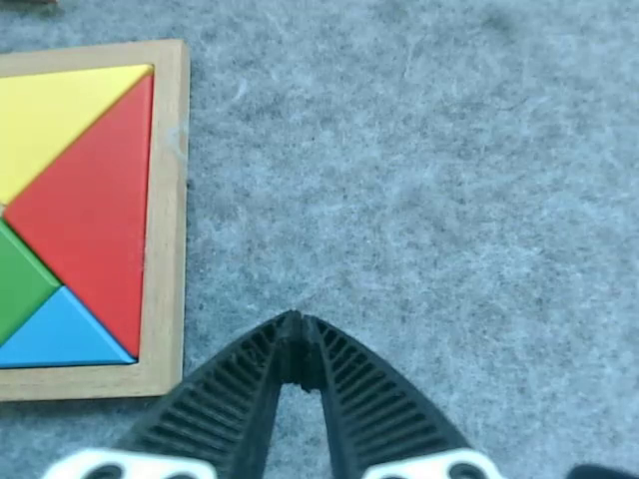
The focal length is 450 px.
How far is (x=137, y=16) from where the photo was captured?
16.8cm

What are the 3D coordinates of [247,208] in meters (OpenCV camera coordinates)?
(-0.027, -0.010, 0.148)

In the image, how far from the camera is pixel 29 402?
0.453 feet

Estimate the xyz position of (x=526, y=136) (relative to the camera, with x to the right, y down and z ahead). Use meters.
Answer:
(0.063, -0.034, 0.146)

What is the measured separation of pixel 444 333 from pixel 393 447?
0.191ft

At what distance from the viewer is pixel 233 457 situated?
7.9 cm

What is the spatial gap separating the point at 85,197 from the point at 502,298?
133 millimetres

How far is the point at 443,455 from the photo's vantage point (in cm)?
7.9

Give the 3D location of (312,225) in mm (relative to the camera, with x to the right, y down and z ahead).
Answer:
(-6, -5, 145)

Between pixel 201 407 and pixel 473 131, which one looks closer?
pixel 201 407

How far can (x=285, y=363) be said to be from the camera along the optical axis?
110 millimetres

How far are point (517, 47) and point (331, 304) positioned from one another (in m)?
0.107

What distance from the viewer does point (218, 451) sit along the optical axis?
8.1 centimetres

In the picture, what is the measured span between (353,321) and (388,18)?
0.350ft

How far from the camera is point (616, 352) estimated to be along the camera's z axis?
0.130 m

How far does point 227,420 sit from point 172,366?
0.165 ft

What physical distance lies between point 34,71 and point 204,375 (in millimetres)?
129

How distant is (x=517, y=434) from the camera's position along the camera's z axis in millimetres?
127

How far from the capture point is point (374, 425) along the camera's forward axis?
3.41 inches

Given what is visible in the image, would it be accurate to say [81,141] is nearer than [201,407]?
No
